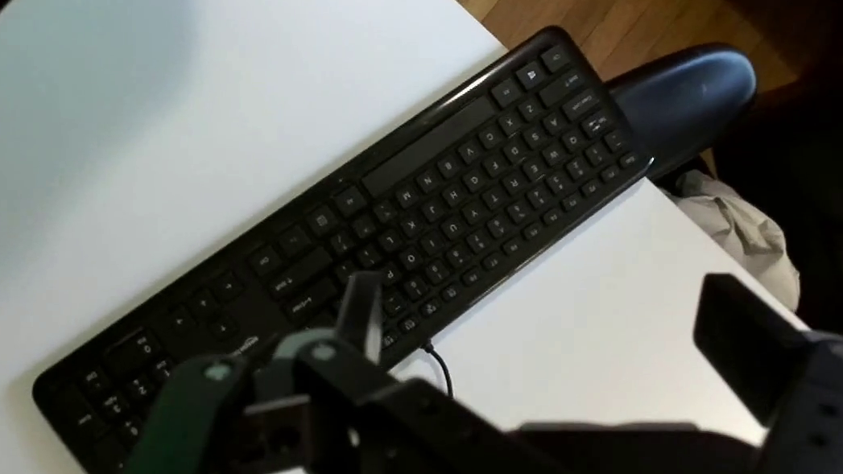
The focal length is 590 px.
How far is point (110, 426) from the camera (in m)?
0.387
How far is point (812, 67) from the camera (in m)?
1.374
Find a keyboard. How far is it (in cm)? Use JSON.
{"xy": [496, 170], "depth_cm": 43.4}
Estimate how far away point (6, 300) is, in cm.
39.0
